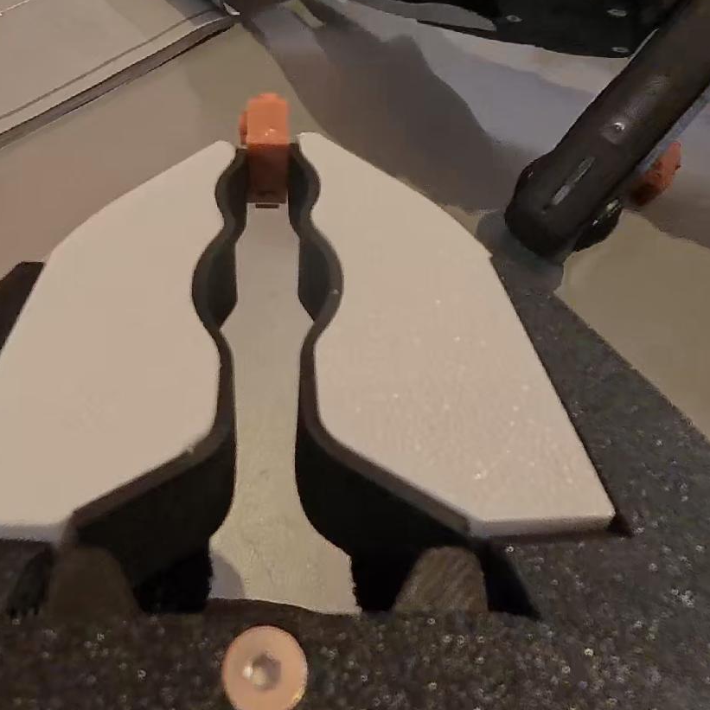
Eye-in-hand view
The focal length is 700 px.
Query: what is distance of the spot at [27, 95] to the camera
I need it in metres. Round it. Answer in JSON.
Result: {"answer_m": 0.21}
Query: How far into the scene is the spot at [118, 244], counting from the camera? I need it in metres. Round it. Answer in JSON.
Result: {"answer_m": 0.09}
Query: Can you estimate how far the spot at [91, 282] is from the spot at [486, 284]? I need it in metres. Round it. Answer in JSON.
Result: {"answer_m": 0.05}
Query: Need to know if the spot at [486, 284] is further from the camera than the spot at [671, 187]. Answer in JSON.
Result: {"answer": false}
Query: How far does the spot at [52, 386] lie from the point of view of this shot? I need it in metres. Round it. Answer in JSON.
Result: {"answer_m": 0.08}
Query: Between the spot at [487, 34] and the spot at [118, 244], how far is it? I need it in metres. Round it. Answer in JSON.
Result: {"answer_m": 0.25}
Query: Which of the spot at [91, 282] or the spot at [487, 34] is the shorter distance from the camera? Answer in JSON.
Result: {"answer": "spot at [91, 282]"}
